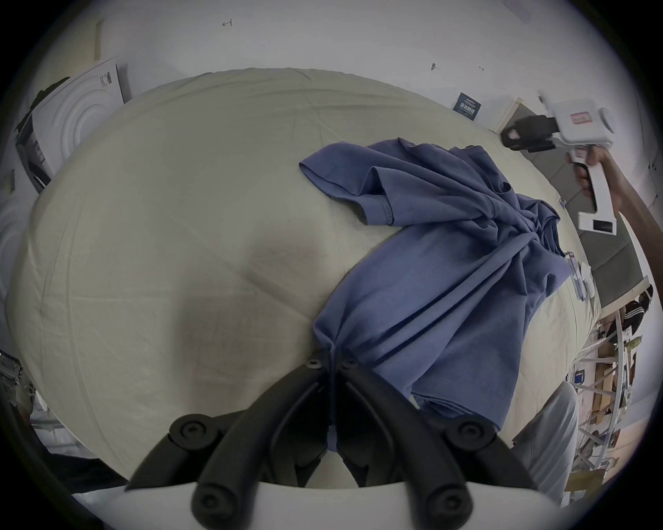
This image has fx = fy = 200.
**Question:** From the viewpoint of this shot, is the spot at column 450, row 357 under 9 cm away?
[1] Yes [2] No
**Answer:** [2] No

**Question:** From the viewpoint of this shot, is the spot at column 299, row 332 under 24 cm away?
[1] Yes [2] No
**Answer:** [1] Yes

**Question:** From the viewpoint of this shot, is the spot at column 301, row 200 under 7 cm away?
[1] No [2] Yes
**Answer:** [1] No

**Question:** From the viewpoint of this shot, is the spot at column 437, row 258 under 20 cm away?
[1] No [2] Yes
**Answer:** [2] Yes

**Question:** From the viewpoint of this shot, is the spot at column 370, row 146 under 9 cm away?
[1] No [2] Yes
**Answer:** [1] No

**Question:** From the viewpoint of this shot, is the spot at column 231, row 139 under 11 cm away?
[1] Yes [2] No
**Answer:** [2] No

